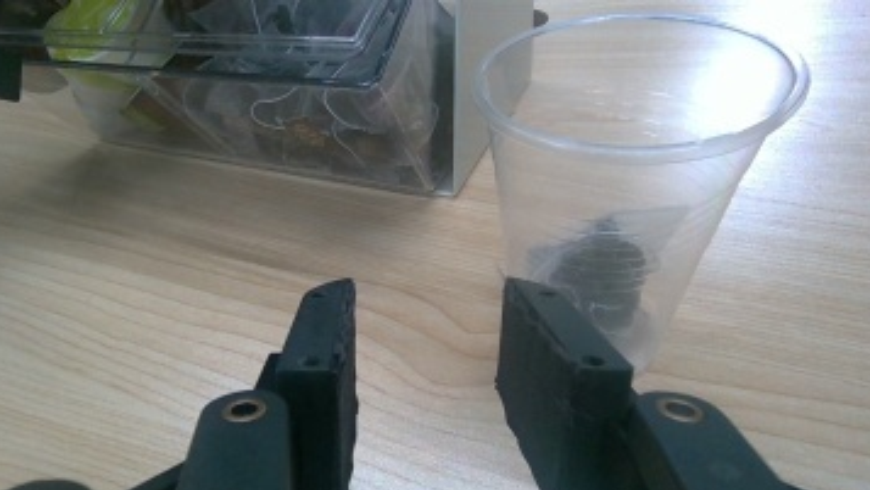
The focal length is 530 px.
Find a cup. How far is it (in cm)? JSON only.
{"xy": [634, 103], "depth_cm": 15.0}
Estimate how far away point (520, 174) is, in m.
0.122
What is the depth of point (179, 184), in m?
0.303
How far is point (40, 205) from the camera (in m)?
0.311
